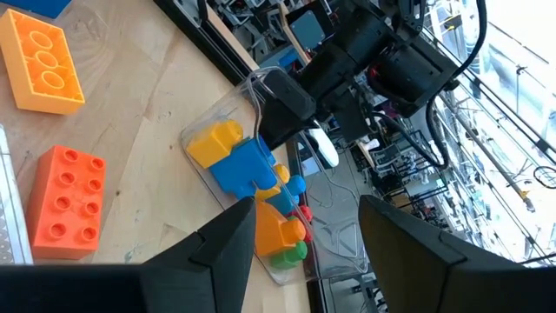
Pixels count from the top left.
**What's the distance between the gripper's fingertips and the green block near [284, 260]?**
25.7 centimeters

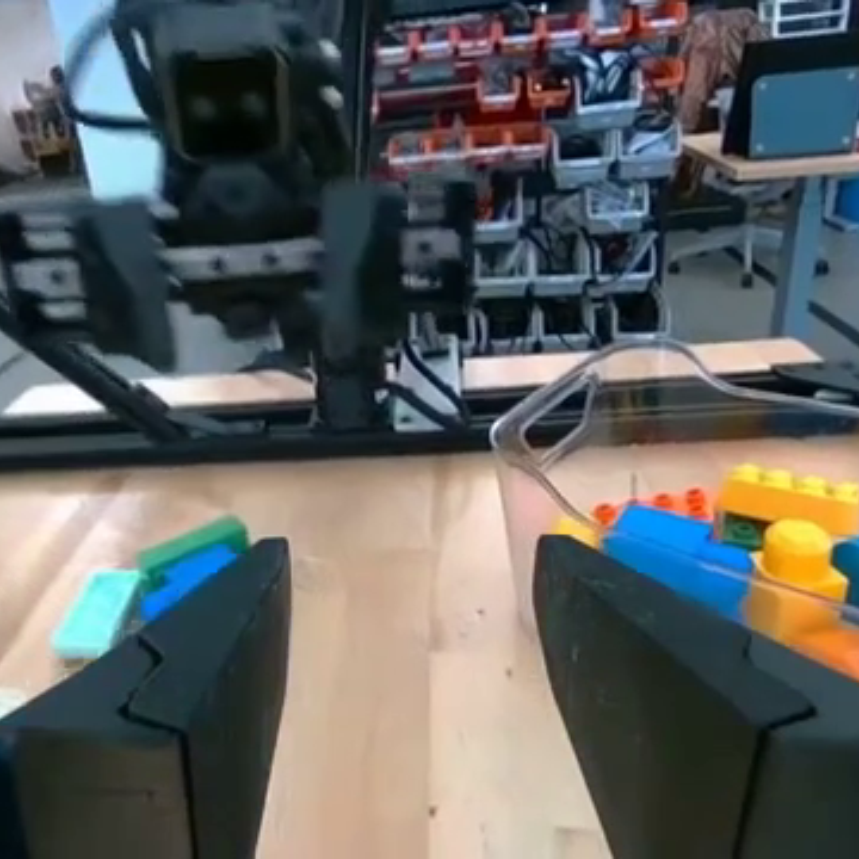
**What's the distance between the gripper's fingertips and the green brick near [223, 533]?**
35.2 centimeters

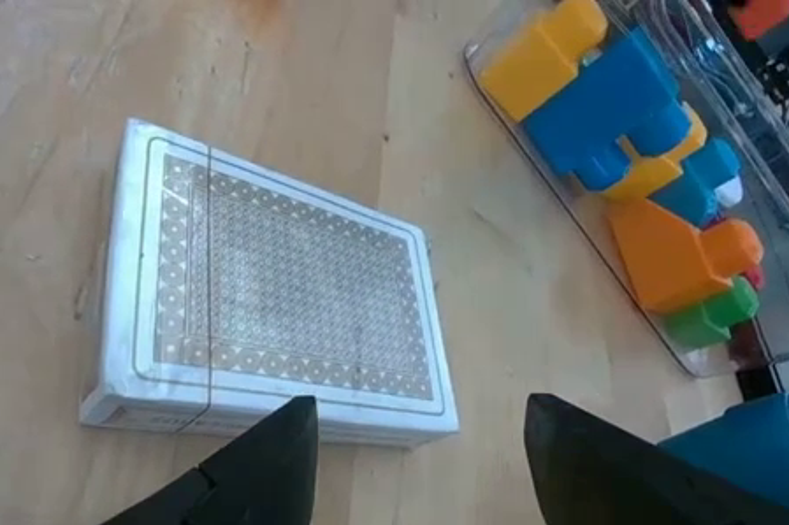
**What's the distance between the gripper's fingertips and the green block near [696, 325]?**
26.3 centimeters

